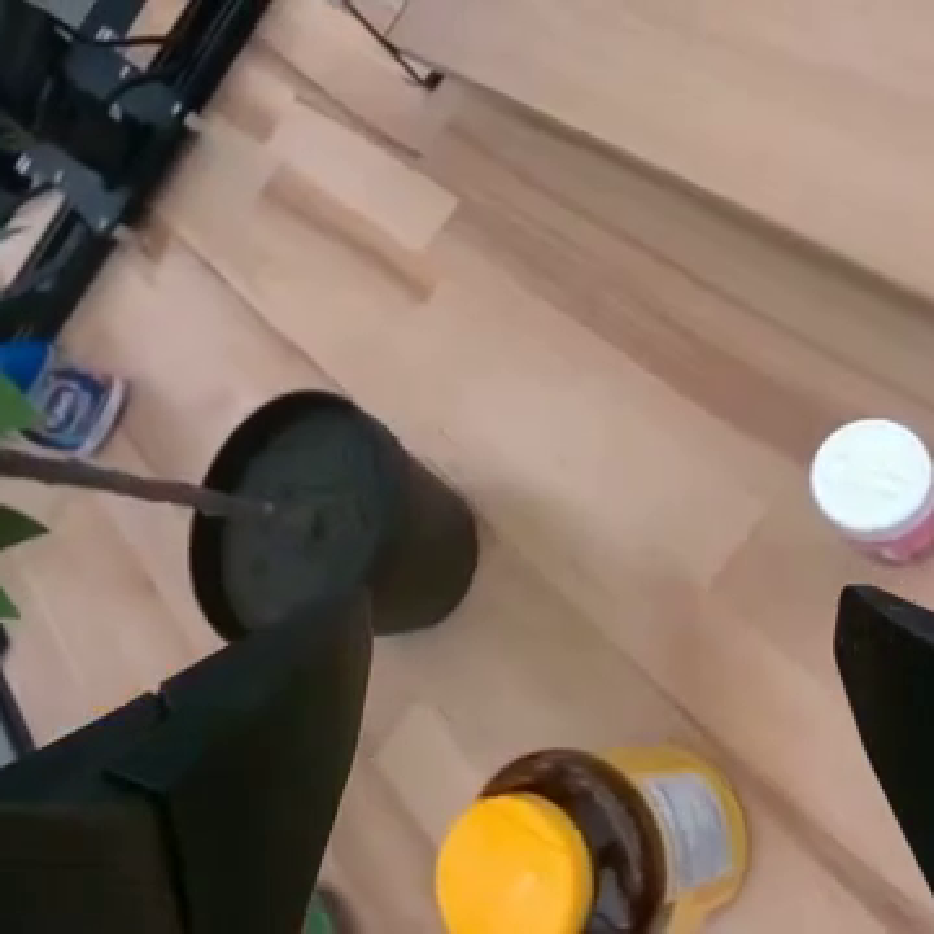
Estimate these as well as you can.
Input: Which direction, right or left as seen in the image, should the yellow cap at pixel (579, 844) be nudged to get it farther from the white-capped pink bottle at pixel (870, 489)?
[a] left [b] right
Output: [a] left
Input: Suppose a light puff of air blows the white-capped pink bottle at pixel (870, 489) slightly toward the camera's left. Do the white-capped pink bottle at pixel (870, 489) and the yellow cap at pixel (579, 844) end up further apart or closer together?
[a] closer together [b] further apart
Output: [a] closer together
